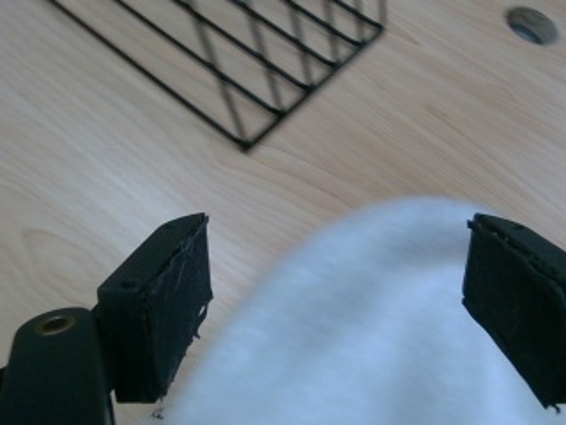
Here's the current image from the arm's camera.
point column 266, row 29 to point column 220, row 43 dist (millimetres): 37
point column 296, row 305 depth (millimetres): 194
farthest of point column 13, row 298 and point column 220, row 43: point column 220, row 43
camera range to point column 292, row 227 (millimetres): 213
